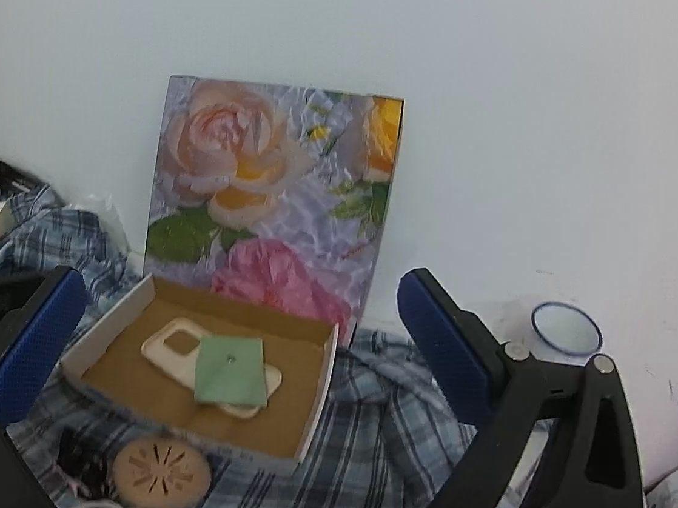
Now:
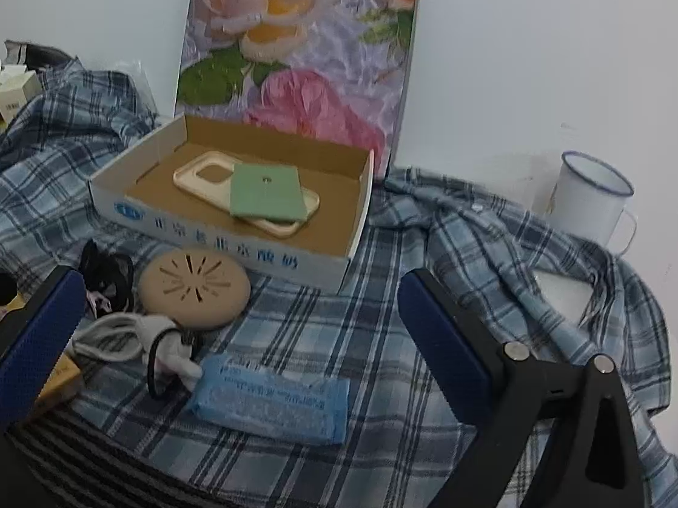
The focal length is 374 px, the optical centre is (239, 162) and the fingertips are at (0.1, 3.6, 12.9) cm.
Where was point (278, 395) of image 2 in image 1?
out of view
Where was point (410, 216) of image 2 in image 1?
[369, 394]
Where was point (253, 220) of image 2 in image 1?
[216, 405]
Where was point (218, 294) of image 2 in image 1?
[181, 488]
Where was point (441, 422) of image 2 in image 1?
out of view
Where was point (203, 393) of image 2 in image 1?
out of view
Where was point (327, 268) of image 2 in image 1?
[280, 464]
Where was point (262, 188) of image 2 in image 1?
[226, 369]
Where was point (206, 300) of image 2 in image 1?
[171, 493]
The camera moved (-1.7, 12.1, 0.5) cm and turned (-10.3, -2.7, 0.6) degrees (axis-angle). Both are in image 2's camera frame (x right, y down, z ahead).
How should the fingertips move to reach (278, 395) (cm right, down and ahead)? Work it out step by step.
In image 1: out of view, so can't triangulate
Estimated depth ≈ 16.3 cm
Right of the camera ≈ 2.0 cm
Down from the camera ≈ 11.9 cm
Offset = (right, down, depth) − fingertips = (2.0, 11.9, 16.3) − (0.1, 3.6, 12.9) = (1.9, 8.3, 3.4) cm
Between the fingers? no
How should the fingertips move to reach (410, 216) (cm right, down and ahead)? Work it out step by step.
In image 1: (369, 394)
Lens distortion: too large to triangulate
Estimated depth ≈ 33.3 cm
Right of the camera ≈ 16.7 cm
Down from the camera ≈ 5.2 cm
Offset = (right, down, depth) − fingertips = (16.7, 5.2, 33.3) − (0.1, 3.6, 12.9) = (16.6, 1.6, 20.4) cm
Between the fingers? no
